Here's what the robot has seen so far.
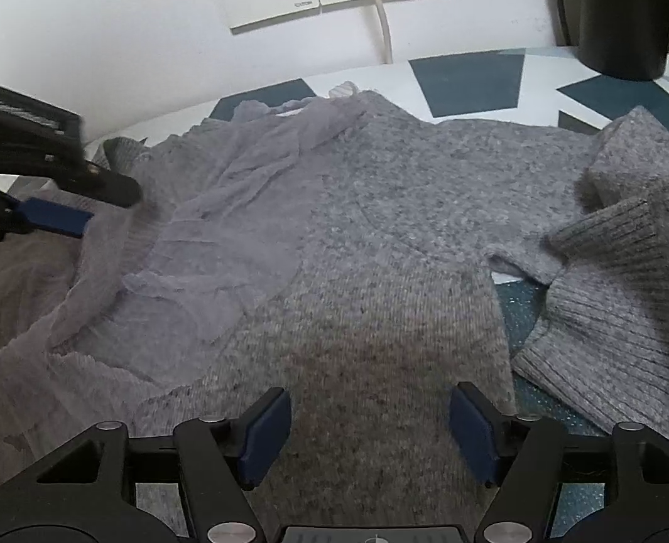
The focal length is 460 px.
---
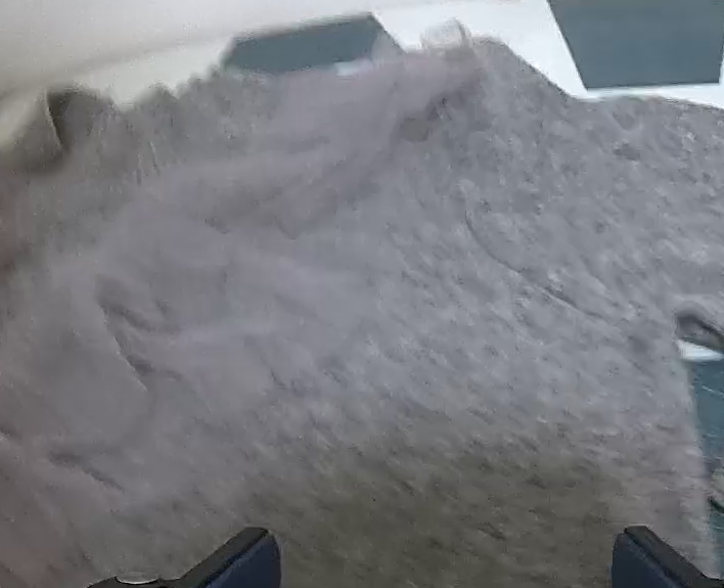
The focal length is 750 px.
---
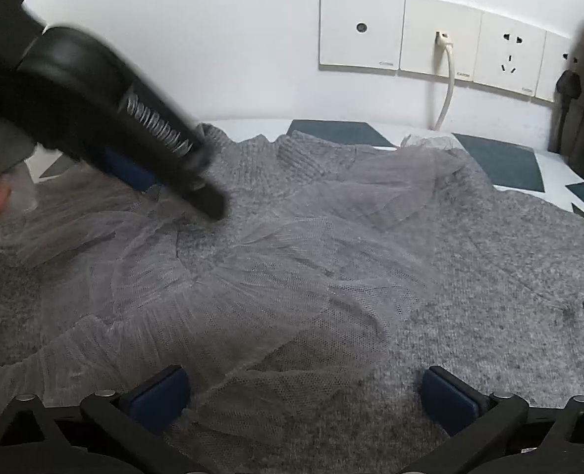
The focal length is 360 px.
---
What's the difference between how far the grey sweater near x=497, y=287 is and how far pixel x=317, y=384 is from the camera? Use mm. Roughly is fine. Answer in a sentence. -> It's 41 millimeters farther away.
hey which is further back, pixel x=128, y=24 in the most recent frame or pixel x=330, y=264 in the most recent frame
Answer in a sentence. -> That's pixel x=128, y=24 in the most recent frame.
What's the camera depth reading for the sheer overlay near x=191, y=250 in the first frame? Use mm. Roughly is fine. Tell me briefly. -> Close to 236 millimeters.
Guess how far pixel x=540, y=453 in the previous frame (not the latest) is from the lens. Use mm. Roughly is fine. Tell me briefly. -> Maybe 180 millimeters.
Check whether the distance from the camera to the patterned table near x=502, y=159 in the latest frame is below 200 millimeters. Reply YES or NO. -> NO
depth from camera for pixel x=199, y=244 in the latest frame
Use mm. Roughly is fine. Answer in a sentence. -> It's about 199 millimeters away.
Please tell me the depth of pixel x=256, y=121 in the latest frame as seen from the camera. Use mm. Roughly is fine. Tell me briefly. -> 398 millimeters.
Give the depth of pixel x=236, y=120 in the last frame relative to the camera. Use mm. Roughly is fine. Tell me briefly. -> Close to 401 millimeters.
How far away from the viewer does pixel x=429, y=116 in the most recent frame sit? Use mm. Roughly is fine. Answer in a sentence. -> It's roughly 393 millimeters from the lens.
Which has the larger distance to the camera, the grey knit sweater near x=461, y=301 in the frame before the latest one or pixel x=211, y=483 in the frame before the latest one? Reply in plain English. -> The grey knit sweater near x=461, y=301 in the frame before the latest one, I'd say.
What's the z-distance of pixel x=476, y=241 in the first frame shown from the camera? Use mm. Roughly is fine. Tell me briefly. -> Roughly 208 millimeters.
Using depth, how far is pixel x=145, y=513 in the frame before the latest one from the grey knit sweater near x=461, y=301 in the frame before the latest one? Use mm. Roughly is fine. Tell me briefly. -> Best guess: 108 millimeters.
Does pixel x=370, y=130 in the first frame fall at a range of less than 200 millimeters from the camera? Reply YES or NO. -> NO
